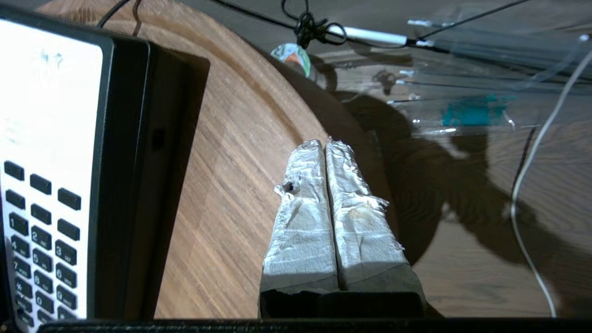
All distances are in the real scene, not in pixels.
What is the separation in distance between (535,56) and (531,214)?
0.35 metres

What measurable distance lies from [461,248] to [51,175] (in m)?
0.77

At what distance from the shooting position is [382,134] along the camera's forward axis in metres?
0.70

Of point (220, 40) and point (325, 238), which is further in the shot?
point (220, 40)

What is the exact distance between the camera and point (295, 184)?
0.10 metres

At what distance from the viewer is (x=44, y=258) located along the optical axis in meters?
0.17

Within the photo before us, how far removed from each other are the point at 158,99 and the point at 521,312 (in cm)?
87.5

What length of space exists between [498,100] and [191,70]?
1.905 ft

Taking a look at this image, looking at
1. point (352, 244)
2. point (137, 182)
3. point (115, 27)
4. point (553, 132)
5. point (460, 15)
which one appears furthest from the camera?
point (553, 132)

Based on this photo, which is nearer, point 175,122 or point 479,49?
point 175,122

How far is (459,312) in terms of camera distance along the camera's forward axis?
728 mm

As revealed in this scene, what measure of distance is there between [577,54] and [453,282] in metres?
0.52

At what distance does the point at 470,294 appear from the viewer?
2.335ft

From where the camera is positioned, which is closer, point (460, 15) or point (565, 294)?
point (460, 15)

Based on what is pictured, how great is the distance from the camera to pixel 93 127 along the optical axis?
0.13 metres

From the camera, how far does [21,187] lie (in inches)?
6.30

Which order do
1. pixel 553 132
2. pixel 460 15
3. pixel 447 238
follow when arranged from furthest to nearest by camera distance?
pixel 447 238, pixel 553 132, pixel 460 15

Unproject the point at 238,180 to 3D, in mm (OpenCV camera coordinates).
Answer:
(-32, 7, 166)

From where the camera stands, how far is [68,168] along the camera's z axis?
0.466 feet

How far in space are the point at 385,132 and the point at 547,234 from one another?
1.325 ft

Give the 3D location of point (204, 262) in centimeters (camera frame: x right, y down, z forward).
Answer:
(-5.7, 5.7, 18.2)

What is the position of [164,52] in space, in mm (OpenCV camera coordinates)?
(-63, -55, 142)

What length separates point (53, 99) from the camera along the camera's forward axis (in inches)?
5.28
